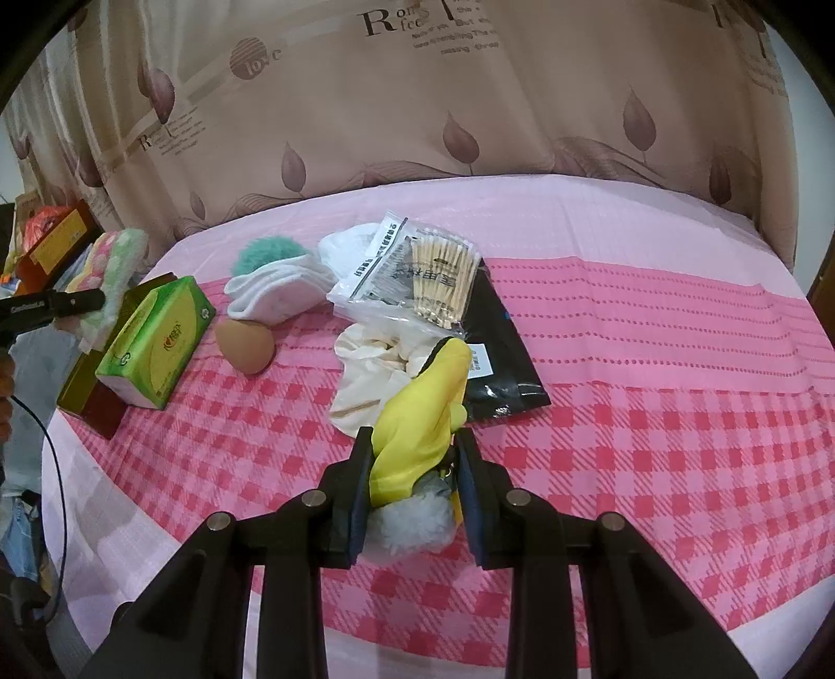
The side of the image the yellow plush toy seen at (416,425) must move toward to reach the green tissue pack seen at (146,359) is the left.
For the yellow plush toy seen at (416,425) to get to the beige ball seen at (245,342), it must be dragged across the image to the left.
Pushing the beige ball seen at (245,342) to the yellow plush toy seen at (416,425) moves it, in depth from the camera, closer
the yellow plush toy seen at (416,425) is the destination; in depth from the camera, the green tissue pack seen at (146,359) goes closer
